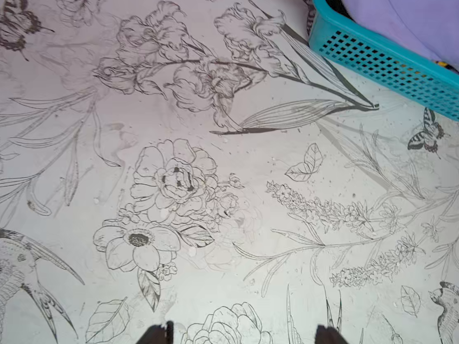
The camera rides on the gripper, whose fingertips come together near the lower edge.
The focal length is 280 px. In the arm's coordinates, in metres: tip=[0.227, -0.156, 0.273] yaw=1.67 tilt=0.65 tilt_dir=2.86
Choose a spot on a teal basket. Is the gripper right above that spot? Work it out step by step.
Teal basket: pixel (340, 40)
Where the gripper would land: (188, 255)
Offset right in the picture ≈ 0.186 m
Offset up in the picture ≈ 0.258 m
Picture right, in the arm's axes = (cos(yaw), sin(yaw)) = (cos(1.67), sin(1.67)) = (-0.099, 0.995)
Picture up, in the arm's axes = (-sin(yaw), cos(yaw)) = (-0.995, -0.099)
Move = offset right × picture right + offset up × picture up = 0.186 × (-0.099, 0.995) + 0.258 × (-0.995, -0.099) = (-0.275, 0.160) m
Goal = tip + move = (0.227, -0.156) + (-0.275, 0.160) = (-0.048, 0.004) m
Length of the move = √((-0.275)² + 0.160²) = 0.318 m
Lined up (within 0.02 m)? 0.318 ≥ 0.02, so no
